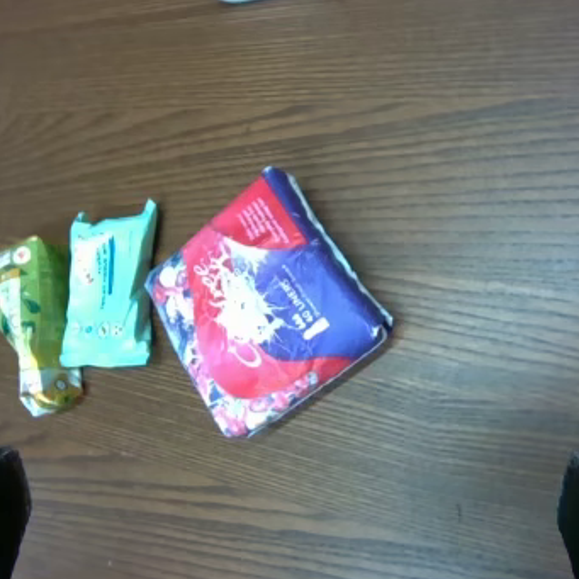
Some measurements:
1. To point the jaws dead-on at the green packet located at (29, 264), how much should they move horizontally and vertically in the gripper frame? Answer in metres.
left 0.215 metres, down 0.106 metres
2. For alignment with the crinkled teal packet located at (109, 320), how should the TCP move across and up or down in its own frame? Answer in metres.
left 0.142 metres, down 0.136 metres
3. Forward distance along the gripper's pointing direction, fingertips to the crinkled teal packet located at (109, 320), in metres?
0.299 metres
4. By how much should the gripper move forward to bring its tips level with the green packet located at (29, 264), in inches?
13.3 inches
